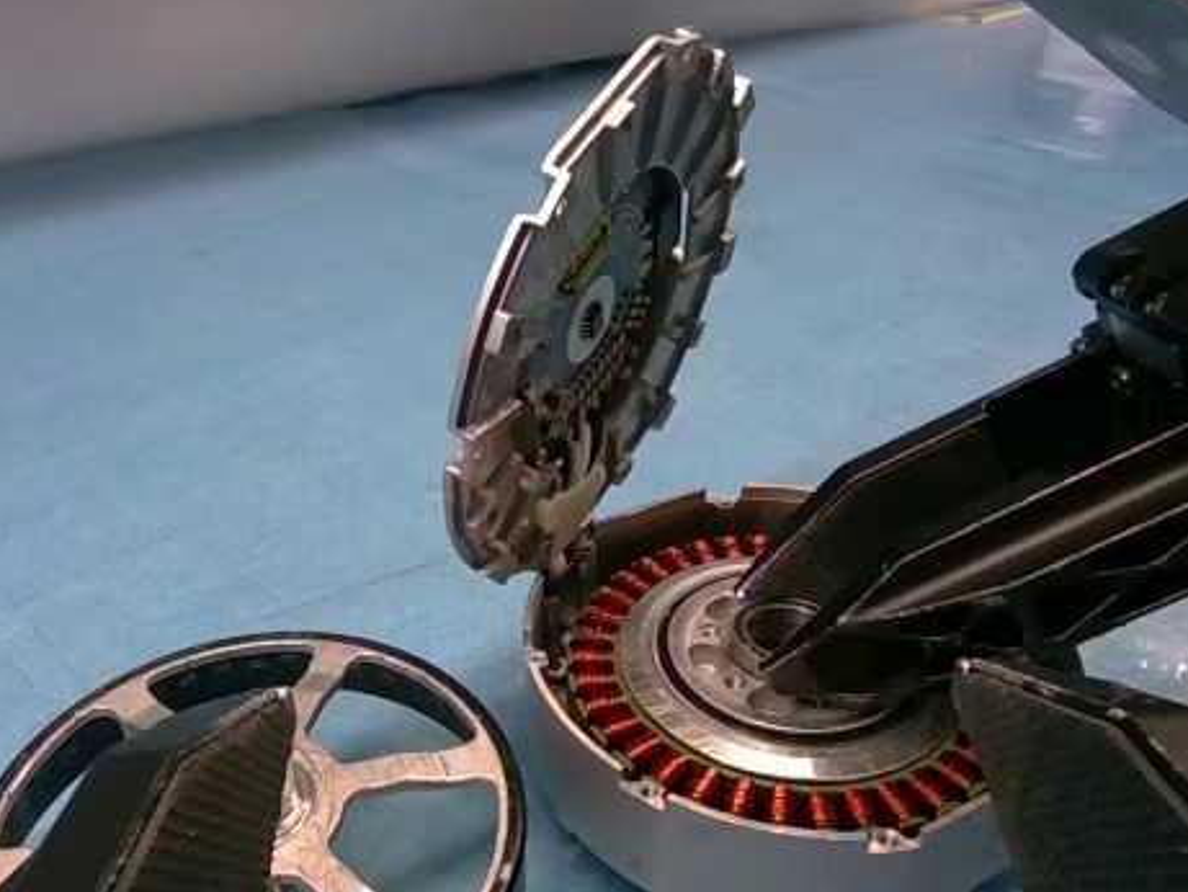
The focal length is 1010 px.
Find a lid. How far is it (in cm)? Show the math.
Position in the image: (599, 282)
Endpoints: (489, 573), (699, 38)
Apparent size = sqrt((699 - 489)^2 + (573 - 38)^2) = 575 px
Physical size: about 7.5 cm
Distance = focal length * physical size / apparent size = 1010 * 7.5 / 575 = 13.2 cm
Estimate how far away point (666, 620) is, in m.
0.174
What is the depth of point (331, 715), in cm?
18.8
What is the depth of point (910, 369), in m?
0.304
